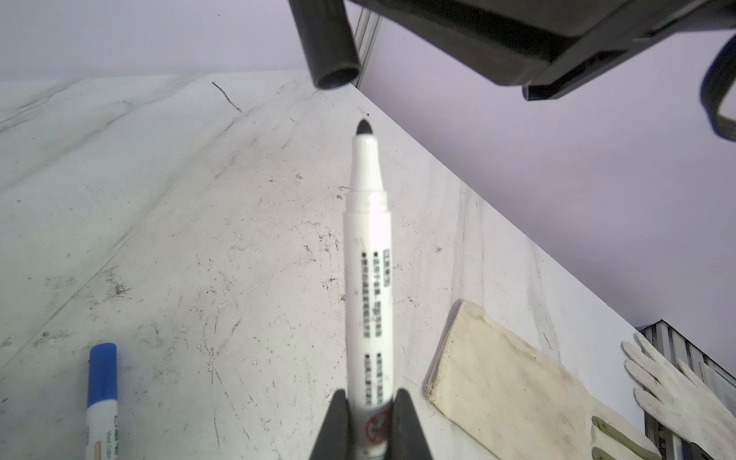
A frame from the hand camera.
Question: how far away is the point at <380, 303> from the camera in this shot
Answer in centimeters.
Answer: 7.1 cm

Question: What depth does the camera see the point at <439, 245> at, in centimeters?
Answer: 40.6 cm

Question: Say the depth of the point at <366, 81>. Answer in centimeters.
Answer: 66.6 cm

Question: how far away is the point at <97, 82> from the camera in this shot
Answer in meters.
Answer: 0.353 m

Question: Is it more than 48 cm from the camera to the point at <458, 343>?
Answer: no

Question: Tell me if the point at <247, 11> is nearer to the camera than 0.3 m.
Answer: no

